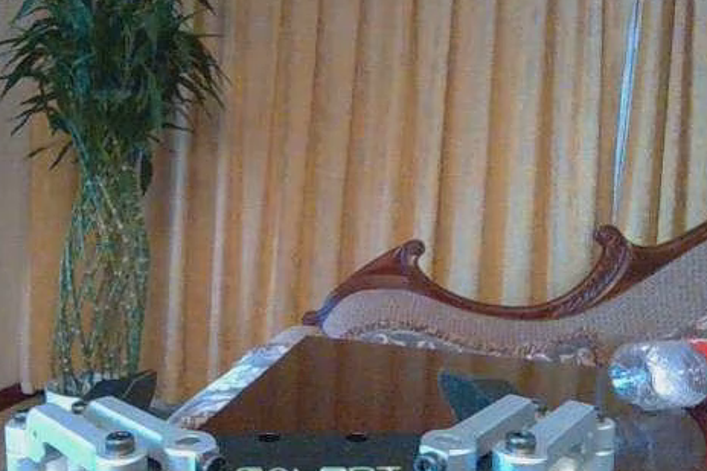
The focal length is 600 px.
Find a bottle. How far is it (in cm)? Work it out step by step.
Pixel: (678, 372)
Endpoints: (679, 338), (686, 409)
Size in the image = √((686 - 679)² + (409 - 338)²) = 71 px
Real size ≈ 6.5 cm
Depth = focal length · real size / size in the image = 600 · 6.5 / 71 = 54.9 cm
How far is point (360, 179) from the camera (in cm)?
247.2
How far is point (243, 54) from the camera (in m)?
2.57
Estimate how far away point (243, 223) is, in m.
2.60
